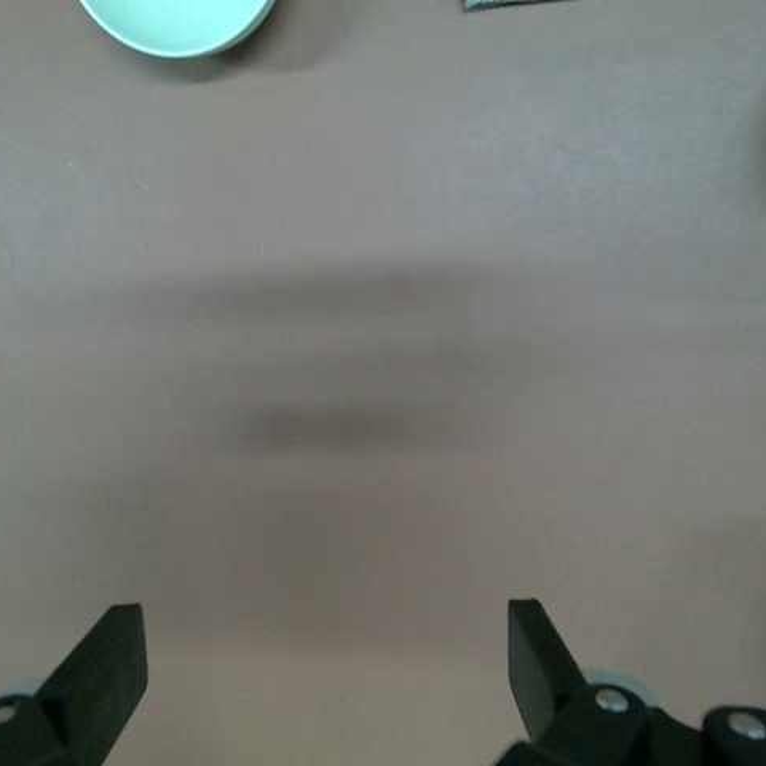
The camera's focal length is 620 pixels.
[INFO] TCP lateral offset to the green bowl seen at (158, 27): 12 cm to the left
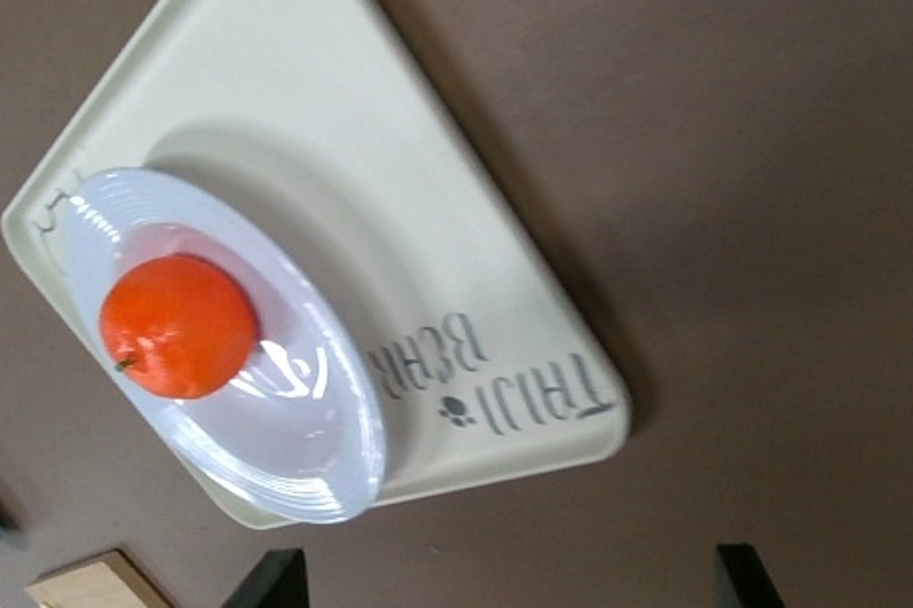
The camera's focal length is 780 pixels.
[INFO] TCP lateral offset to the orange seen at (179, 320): 18 cm to the left
